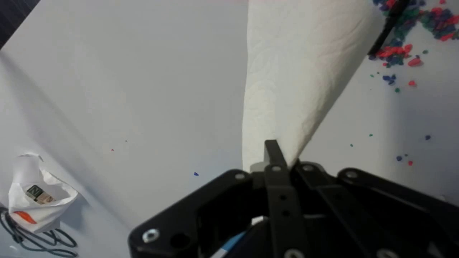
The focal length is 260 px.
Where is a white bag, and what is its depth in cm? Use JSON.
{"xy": [37, 216], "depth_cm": 71.7}
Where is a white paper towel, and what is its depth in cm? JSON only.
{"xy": [311, 36], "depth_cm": 14.1}
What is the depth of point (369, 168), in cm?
37.1
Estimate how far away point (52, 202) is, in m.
0.718
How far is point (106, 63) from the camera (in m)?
0.421
